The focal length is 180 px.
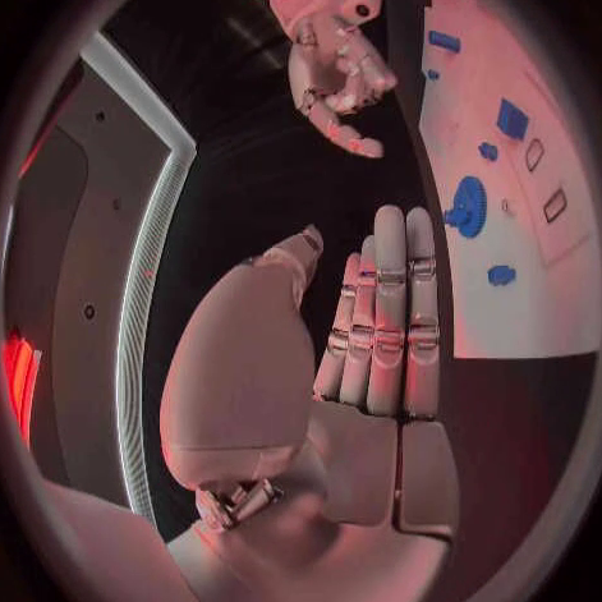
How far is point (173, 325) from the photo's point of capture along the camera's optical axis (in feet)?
2.406

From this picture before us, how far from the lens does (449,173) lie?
17.7cm

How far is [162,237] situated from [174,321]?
56.8 centimetres

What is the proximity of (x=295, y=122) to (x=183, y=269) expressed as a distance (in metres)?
0.901

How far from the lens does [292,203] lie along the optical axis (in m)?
0.649

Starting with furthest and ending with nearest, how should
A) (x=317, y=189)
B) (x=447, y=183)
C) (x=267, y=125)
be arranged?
(x=267, y=125) → (x=317, y=189) → (x=447, y=183)

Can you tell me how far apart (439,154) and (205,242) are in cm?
91.9

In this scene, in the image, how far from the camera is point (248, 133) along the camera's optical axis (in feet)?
2.995

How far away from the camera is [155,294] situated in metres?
0.856

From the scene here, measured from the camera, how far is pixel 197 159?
3.548 feet

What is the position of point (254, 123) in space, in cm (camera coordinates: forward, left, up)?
(92.7, 32.2, 96.8)

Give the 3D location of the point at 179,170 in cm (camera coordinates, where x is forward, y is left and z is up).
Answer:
(103.5, 96.9, 82.1)

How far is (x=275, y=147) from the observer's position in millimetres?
784

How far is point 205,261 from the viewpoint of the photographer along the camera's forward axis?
0.742 meters

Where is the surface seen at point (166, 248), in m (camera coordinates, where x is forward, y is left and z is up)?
(0.911, 0.867, 0.267)

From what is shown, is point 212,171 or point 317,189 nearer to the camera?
point 317,189

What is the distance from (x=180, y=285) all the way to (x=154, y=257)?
0.416 m

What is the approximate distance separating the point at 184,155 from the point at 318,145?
1.177 metres

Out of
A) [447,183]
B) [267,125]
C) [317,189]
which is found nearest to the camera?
[447,183]

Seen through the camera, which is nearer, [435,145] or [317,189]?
[435,145]

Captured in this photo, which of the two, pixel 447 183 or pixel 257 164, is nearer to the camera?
pixel 447 183

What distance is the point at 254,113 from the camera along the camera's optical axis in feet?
3.187

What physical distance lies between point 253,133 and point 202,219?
21.78 inches
